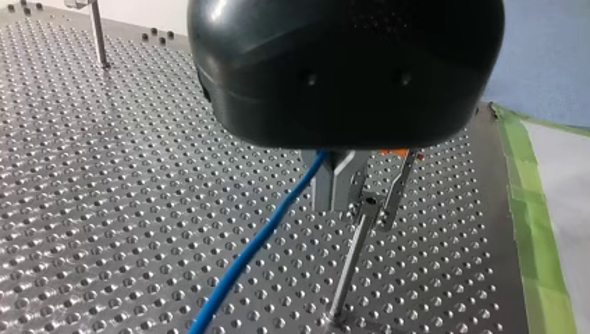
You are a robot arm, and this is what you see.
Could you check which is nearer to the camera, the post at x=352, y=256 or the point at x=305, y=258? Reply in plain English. The closer one is the post at x=352, y=256.
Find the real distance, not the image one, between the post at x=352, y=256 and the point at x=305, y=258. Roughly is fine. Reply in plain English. roughly 10 centimetres
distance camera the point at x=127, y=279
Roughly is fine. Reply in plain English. Estimated at 33 centimetres.
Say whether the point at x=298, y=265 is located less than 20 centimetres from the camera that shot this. no
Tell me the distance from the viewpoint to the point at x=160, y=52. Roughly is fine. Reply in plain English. Somewhere near 65 centimetres.
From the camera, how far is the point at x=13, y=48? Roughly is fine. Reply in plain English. Somewhere near 60 centimetres.
